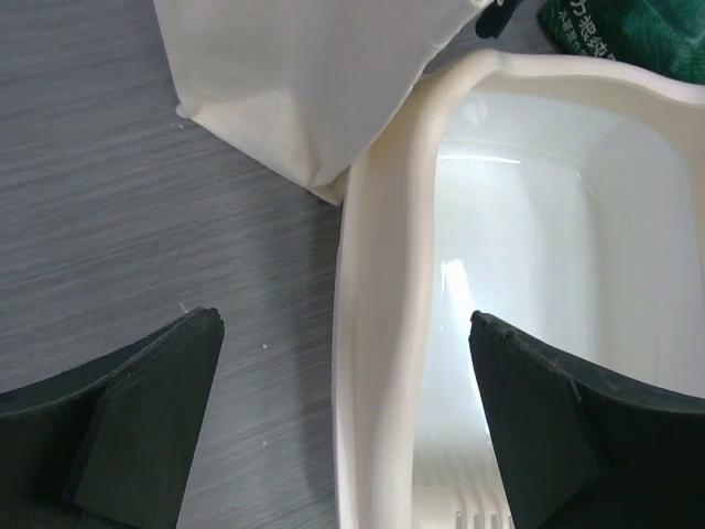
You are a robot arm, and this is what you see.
When point [378, 368] and point [232, 392] are compared by distance to the camera, the closer is point [378, 368].
Relative to point [390, 142], point [110, 67] is further back by 9.0 cm.
Measured from the camera, point [181, 493] is 11.6 cm away.
